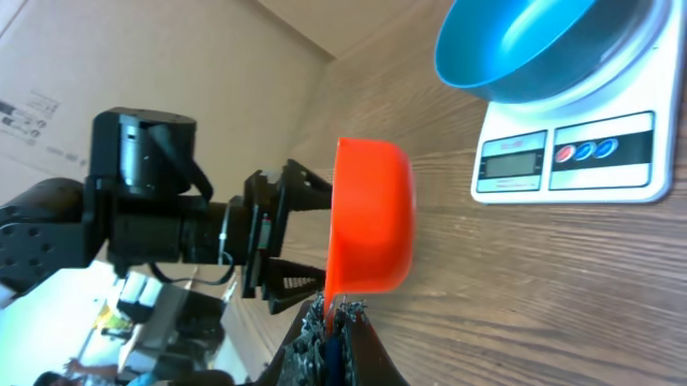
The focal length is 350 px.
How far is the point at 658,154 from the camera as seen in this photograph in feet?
0.74

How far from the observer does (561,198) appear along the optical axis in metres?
0.27

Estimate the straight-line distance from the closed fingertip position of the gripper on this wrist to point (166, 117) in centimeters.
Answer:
22.9

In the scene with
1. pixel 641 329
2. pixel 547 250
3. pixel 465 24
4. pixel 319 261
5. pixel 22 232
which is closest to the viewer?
pixel 641 329

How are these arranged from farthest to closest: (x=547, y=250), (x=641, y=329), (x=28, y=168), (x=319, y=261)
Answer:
(x=28, y=168)
(x=319, y=261)
(x=547, y=250)
(x=641, y=329)

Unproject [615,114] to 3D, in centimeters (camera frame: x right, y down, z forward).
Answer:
(20.4, -5.7, 25.6)

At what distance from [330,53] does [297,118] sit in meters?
0.21

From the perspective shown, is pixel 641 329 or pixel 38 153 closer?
pixel 641 329

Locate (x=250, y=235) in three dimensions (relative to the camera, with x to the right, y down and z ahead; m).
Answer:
(-0.076, 0.037, 0.294)

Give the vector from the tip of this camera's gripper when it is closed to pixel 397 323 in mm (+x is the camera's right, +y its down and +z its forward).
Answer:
(63, 110, 288)

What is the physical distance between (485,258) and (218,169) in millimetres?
732

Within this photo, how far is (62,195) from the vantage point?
25.8cm

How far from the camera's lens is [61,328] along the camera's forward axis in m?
2.77

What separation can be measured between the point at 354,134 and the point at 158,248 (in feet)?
1.52

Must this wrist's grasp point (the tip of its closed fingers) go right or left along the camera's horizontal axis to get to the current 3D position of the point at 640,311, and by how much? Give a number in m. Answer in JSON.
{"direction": "right", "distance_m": 0.188}

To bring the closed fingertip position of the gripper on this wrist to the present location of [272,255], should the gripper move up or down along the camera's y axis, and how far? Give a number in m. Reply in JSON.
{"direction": "down", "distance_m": 0.021}

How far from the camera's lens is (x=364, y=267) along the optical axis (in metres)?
0.09

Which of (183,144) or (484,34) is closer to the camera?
(183,144)

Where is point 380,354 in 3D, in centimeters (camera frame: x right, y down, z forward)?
(0.7, 3.0, 6.5)

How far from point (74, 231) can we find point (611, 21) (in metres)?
0.39

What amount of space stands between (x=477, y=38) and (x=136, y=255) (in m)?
0.38

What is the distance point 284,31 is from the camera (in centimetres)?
96.3

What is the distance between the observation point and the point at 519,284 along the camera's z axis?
28.7 cm

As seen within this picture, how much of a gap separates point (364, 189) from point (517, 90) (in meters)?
0.24

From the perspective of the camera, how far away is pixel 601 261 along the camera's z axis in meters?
0.24

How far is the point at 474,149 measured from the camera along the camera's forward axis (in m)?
0.39

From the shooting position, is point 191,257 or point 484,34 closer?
point 191,257
